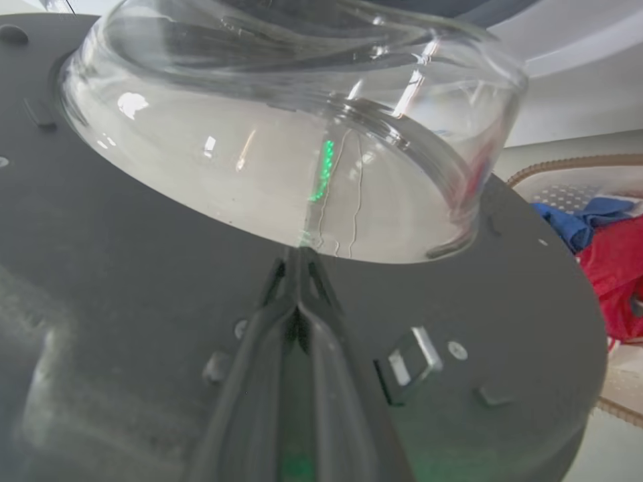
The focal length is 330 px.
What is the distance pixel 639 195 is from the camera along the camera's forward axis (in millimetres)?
387

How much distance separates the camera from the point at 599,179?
0.39m

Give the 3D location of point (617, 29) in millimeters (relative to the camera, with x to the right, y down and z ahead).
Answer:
(235, -168, 268)

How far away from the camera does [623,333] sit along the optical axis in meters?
0.40

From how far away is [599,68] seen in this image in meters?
0.31

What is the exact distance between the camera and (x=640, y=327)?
39.8 cm

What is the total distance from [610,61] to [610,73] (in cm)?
2.1

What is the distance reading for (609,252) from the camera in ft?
1.28

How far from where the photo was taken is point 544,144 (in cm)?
51.1

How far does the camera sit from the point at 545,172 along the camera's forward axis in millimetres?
419

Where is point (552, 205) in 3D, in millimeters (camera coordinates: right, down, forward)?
(310, -49, 470)

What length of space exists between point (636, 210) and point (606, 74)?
0.18m

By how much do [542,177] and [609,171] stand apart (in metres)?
0.07

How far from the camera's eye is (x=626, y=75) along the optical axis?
0.31 meters

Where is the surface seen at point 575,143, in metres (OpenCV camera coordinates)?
(0.352, -0.136, 0.482)

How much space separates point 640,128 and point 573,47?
0.18 meters

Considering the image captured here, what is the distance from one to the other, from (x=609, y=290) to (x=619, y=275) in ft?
0.07
